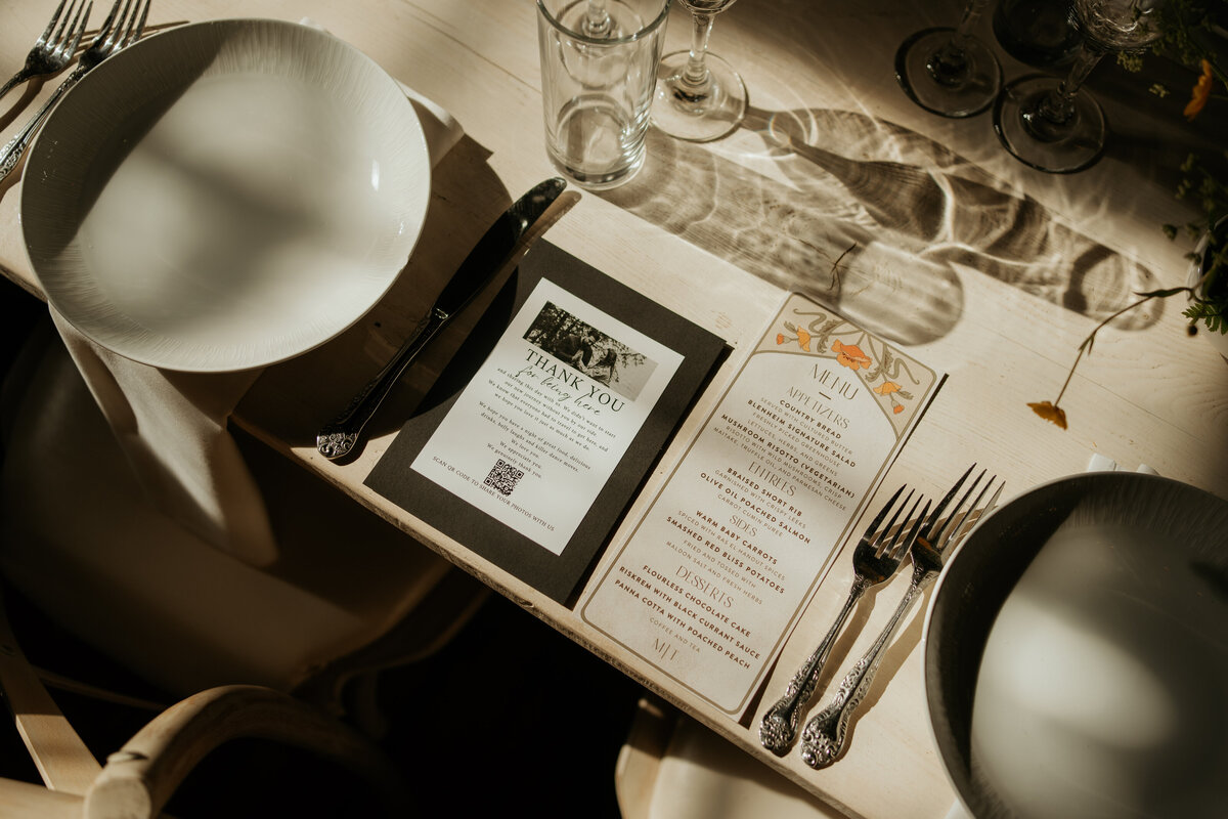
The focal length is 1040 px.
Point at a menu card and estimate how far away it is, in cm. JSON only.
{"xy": [760, 504], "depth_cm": 60.8}
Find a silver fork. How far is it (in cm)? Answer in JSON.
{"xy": [866, 669], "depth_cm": 57.5}
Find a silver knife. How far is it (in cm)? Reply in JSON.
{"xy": [443, 312], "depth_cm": 62.7}
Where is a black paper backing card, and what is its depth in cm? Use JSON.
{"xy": [626, 469], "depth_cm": 61.0}
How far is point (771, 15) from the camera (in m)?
0.714
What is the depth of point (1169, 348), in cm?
64.7
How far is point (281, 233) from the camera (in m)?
0.617
